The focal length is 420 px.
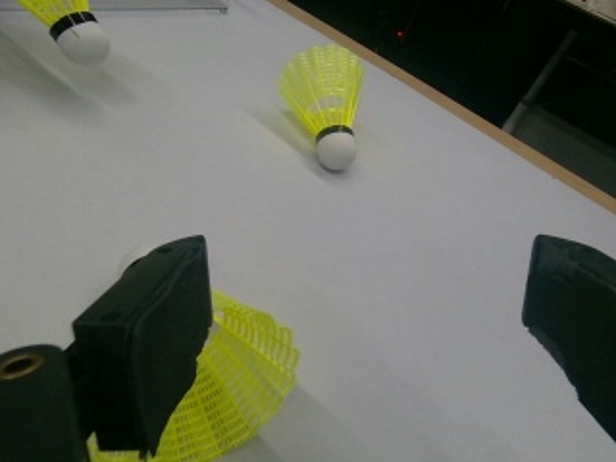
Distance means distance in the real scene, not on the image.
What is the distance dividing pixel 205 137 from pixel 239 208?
0.225ft

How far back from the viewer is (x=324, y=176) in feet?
0.925

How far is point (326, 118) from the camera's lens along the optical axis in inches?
11.10

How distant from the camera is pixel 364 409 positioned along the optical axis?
0.558 ft

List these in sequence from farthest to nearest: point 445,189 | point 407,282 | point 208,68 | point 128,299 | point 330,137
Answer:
1. point 208,68
2. point 445,189
3. point 330,137
4. point 407,282
5. point 128,299

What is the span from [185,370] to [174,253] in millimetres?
23

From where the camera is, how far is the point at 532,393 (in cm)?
20.0

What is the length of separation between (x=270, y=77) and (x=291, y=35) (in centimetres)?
12.4

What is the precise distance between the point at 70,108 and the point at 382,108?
0.255 m

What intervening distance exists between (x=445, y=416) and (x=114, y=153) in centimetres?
21.7

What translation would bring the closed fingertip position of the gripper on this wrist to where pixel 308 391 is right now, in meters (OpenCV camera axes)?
(-0.014, 0.058, 0.057)

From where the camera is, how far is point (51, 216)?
0.640 feet

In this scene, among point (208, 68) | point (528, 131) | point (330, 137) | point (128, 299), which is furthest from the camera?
point (528, 131)

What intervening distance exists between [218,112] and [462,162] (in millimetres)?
208

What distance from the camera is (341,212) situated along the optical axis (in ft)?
0.849

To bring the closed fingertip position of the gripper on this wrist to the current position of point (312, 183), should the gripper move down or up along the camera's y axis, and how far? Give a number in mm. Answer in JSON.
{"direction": "up", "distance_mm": 37}

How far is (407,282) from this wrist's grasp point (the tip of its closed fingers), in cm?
12.8

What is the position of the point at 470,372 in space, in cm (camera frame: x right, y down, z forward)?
(7.9, 6.8, 19.8)

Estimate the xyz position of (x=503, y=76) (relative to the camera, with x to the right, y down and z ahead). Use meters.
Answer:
(0.750, -0.596, 1.562)

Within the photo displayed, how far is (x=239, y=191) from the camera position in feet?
0.804

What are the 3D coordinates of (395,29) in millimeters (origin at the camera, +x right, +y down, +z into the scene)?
(405, -930, 1907)

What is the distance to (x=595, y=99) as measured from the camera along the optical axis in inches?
59.52

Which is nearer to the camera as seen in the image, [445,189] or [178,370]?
[178,370]

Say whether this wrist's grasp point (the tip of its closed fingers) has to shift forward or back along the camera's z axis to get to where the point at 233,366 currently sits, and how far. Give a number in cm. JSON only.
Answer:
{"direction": "forward", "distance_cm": 4.2}

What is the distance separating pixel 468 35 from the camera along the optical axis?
1648 mm

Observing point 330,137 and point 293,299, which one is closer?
point 293,299

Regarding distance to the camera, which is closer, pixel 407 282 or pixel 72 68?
pixel 407 282
